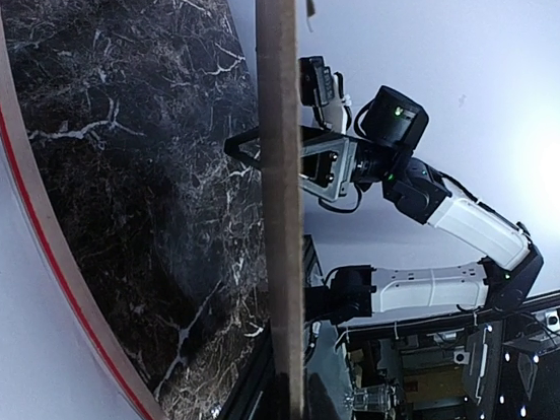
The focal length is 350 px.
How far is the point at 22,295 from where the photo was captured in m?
0.178

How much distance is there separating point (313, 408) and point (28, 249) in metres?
0.211

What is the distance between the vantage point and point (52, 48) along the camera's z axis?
225mm

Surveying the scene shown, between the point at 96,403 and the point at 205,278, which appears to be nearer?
the point at 96,403

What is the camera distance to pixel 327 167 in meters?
0.337

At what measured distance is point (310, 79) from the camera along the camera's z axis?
349 mm

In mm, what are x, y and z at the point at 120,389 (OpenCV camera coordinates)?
(-126, 141, 230)

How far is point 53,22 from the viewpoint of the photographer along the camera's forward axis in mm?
224

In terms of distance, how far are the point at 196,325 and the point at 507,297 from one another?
0.455 meters

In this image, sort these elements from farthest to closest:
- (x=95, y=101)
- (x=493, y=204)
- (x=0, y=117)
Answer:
(x=493, y=204)
(x=95, y=101)
(x=0, y=117)

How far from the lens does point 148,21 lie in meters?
0.354

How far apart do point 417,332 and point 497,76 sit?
24.36 inches

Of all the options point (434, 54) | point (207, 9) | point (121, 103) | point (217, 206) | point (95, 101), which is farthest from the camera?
point (434, 54)

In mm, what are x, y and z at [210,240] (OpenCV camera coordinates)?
(-84, 38, 417)

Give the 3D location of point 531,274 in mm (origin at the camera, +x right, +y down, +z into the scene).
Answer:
(378, 99, 425)

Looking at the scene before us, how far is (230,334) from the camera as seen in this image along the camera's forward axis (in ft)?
1.361

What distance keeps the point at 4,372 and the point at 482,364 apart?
93.9 cm

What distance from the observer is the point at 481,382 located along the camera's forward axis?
2.319ft

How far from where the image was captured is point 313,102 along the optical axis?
0.359 m

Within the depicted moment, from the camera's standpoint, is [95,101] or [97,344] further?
[95,101]

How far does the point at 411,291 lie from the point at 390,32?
1.595 feet

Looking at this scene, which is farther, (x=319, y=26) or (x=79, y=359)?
(x=319, y=26)

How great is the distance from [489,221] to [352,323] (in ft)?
1.646
